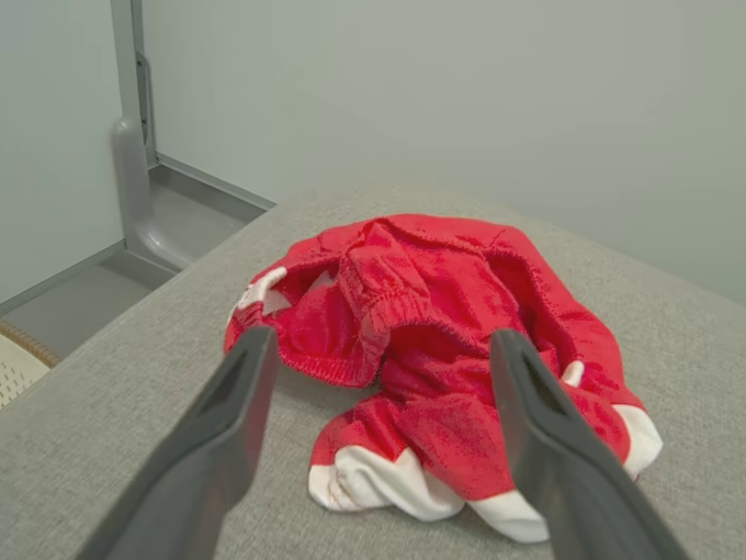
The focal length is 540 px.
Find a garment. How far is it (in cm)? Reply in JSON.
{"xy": [432, 324], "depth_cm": 19.7}
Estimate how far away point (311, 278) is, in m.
0.239
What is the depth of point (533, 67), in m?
0.613
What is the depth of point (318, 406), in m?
0.236
